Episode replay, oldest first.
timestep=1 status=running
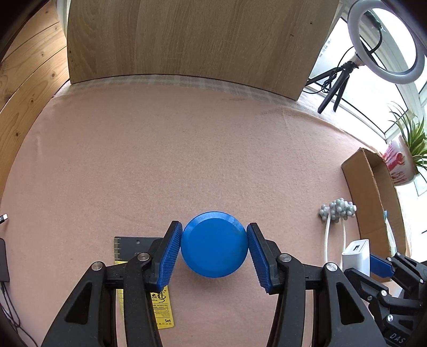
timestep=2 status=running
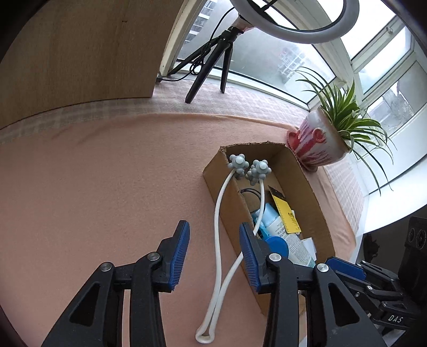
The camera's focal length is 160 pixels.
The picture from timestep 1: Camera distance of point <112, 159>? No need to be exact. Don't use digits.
seventeen centimetres
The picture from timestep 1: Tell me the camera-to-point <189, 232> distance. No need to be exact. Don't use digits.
eleven centimetres
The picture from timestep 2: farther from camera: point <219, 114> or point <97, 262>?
point <219, 114>
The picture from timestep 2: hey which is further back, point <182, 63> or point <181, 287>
point <182, 63>
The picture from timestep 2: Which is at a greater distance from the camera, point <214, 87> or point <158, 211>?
point <214, 87>
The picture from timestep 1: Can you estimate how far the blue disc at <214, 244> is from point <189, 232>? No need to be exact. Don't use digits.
two centimetres
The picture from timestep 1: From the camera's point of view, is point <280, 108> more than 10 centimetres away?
yes
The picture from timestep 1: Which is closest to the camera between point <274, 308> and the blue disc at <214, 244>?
the blue disc at <214, 244>
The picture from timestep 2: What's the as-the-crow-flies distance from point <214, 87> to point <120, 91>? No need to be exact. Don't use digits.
twenty-seven centimetres
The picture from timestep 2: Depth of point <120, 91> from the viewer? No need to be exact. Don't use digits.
twenty-three centimetres
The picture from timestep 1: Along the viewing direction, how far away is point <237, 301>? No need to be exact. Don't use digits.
thirteen centimetres
